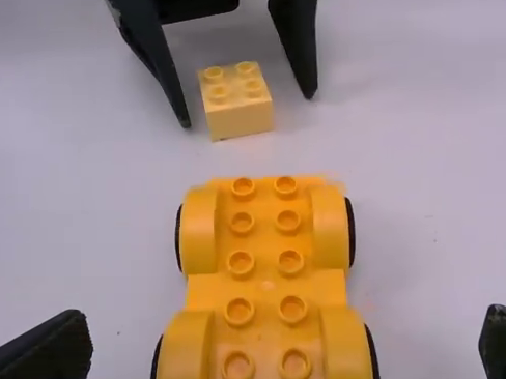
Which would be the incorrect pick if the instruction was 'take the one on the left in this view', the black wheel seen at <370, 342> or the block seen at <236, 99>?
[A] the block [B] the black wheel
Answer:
B
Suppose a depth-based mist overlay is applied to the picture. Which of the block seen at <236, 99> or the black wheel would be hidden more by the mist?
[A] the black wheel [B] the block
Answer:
B
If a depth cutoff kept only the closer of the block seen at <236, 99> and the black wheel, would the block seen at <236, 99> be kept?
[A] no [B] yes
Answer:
A
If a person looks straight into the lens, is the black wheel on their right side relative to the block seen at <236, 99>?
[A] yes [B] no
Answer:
B
